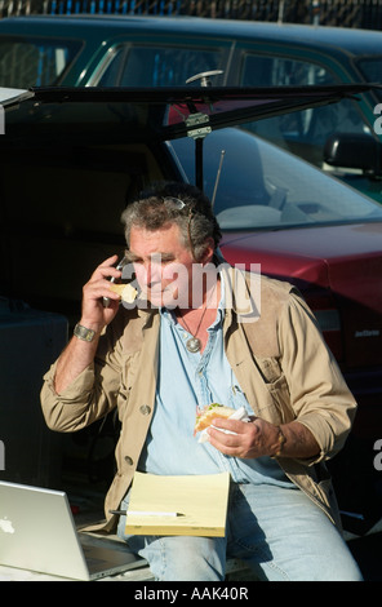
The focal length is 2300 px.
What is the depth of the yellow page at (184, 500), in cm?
659.4
